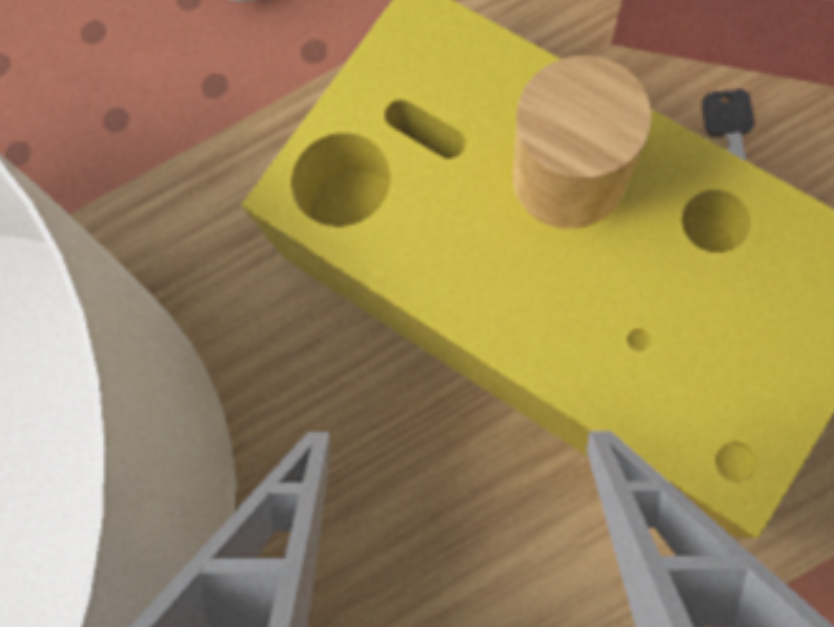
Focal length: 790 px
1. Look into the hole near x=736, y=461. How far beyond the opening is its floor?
4 mm.
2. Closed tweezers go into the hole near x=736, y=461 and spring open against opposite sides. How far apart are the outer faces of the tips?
12 mm.
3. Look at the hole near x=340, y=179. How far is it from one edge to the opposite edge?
35 mm.
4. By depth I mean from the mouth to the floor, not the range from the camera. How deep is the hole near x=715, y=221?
20 mm.
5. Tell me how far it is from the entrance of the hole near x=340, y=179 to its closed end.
30 mm.
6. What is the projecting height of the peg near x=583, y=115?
41 mm.
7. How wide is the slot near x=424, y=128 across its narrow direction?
11 mm.
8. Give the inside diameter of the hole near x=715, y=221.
22 mm.
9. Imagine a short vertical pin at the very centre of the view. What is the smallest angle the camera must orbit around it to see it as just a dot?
16°.
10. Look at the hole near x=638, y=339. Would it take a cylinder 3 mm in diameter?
Yes.
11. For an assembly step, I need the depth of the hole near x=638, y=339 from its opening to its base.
4 mm.
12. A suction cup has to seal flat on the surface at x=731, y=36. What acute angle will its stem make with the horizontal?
0°.
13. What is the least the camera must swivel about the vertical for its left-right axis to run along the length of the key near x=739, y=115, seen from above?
85°.
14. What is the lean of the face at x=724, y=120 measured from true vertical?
88°.
